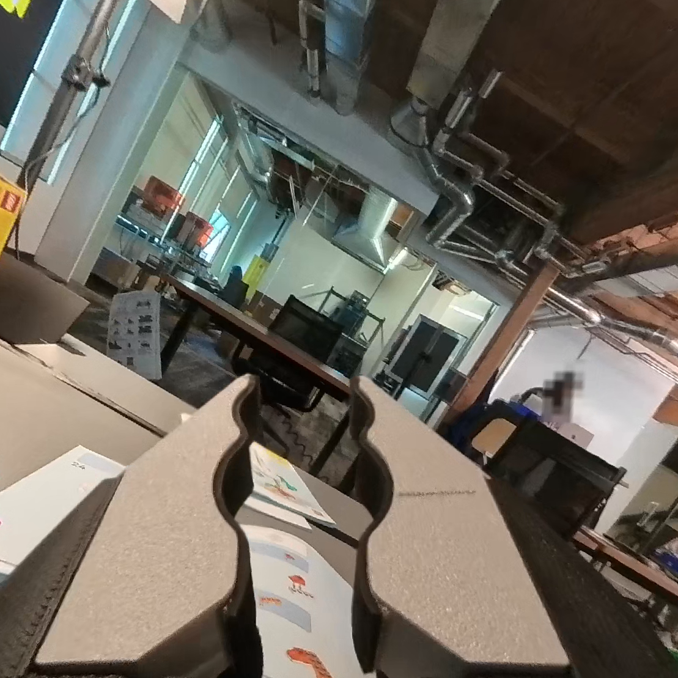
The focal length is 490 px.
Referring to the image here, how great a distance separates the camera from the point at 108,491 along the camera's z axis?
0.09m

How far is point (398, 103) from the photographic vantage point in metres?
5.37

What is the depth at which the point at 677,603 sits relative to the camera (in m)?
2.72

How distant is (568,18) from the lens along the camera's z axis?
374.7cm

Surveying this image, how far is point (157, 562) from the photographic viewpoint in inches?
2.77

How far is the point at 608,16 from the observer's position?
360.4 centimetres

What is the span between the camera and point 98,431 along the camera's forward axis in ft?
1.29

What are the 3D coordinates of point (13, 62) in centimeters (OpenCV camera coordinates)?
(-123.8, -99.7, 199.2)

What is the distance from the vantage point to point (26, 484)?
265 millimetres

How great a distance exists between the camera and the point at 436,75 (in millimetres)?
3976
